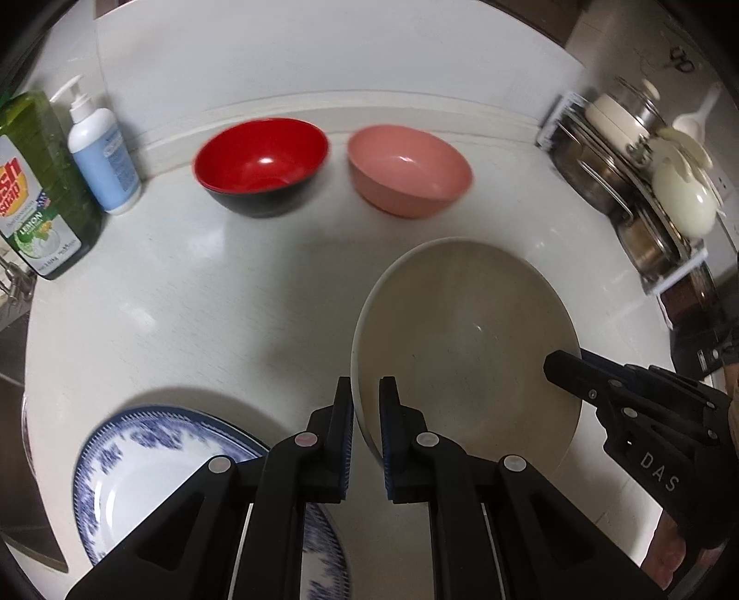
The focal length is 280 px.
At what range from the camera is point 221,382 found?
174mm

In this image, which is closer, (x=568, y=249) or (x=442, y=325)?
(x=442, y=325)

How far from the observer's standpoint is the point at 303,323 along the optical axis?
0.203 meters

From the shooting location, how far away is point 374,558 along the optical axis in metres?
0.138

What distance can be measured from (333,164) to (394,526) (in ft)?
1.126

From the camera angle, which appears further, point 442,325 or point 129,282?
point 129,282

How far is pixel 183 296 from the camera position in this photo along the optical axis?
0.195 m

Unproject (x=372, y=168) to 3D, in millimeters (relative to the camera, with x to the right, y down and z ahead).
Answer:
(6, -149, 263)

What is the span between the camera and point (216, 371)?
0.177 metres

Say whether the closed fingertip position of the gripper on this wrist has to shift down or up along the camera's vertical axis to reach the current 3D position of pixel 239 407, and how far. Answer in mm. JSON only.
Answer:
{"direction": "down", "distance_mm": 28}

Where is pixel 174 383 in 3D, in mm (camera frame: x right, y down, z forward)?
(-138, 50, 166)

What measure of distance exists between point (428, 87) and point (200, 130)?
0.301m

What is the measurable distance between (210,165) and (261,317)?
146 millimetres

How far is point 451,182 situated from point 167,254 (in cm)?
28.4

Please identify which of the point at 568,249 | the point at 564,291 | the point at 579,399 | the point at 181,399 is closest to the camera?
the point at 579,399

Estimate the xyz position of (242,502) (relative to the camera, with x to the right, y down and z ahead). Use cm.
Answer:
(-3.5, 5.2, 6.1)

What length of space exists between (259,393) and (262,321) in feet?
0.176

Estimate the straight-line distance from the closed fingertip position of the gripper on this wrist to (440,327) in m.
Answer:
0.054

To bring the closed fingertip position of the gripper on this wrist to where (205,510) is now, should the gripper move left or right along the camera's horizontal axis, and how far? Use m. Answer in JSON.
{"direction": "left", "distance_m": 0.037}

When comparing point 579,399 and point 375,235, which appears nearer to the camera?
point 579,399

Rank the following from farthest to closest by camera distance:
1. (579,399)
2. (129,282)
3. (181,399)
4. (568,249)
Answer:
(568,249)
(129,282)
(181,399)
(579,399)

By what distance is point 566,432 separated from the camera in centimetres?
10.5

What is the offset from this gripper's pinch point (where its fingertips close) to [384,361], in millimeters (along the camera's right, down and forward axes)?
(9, -12, 4)

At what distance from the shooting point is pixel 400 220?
26.1 centimetres

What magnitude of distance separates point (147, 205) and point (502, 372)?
0.366 m

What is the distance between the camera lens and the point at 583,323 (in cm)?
25.2

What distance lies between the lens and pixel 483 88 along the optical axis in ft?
1.013
